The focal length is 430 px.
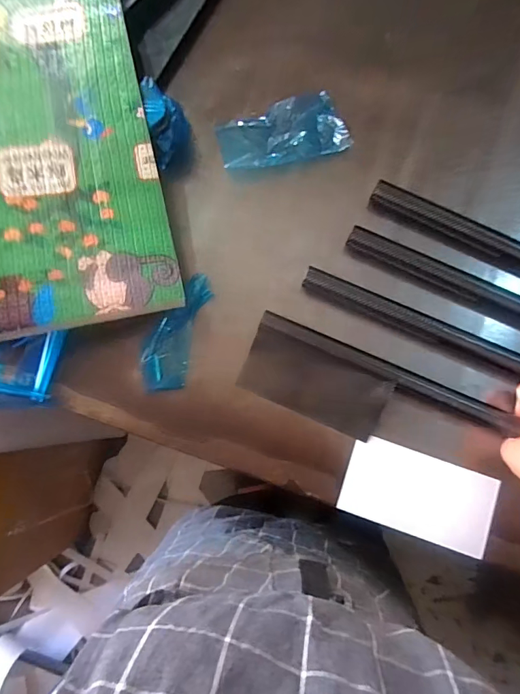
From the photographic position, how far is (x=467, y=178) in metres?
0.483

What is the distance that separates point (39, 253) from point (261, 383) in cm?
25.6

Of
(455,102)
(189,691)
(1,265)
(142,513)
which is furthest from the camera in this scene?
(142,513)

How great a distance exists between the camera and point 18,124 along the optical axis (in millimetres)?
431

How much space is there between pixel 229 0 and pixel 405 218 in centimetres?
35.4

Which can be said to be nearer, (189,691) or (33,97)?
(189,691)

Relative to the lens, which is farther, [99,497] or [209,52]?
[99,497]

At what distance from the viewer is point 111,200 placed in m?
0.433

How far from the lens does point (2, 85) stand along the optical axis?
43.6cm

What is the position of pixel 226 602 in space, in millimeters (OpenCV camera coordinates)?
(-19, 147, 245)

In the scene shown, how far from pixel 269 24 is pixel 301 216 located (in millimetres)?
252

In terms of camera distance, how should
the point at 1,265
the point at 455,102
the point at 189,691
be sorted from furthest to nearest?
the point at 455,102
the point at 1,265
the point at 189,691

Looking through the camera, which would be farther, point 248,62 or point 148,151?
point 248,62

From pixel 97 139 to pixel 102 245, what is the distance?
0.108 metres

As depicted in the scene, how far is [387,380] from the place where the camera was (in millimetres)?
434

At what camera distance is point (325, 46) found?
51.0 centimetres

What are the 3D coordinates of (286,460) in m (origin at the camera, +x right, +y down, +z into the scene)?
(0.028, 0.119, 0.449)

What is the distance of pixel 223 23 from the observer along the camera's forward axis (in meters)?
0.524

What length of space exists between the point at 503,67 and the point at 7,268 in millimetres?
589

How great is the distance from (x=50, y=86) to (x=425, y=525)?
1.943 feet

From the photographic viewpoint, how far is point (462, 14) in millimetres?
511

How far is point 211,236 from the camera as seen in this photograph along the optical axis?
476mm

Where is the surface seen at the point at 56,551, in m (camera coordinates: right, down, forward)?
(-0.477, 0.478, 0.999)
